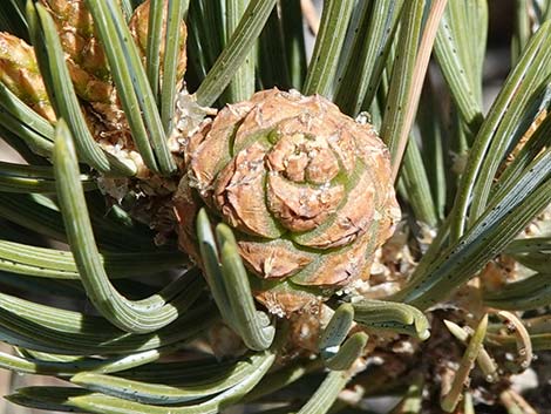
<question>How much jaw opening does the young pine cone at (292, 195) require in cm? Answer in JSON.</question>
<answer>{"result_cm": 1.5}</answer>
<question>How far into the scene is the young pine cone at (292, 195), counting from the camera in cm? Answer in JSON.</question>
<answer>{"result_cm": 9.4}</answer>
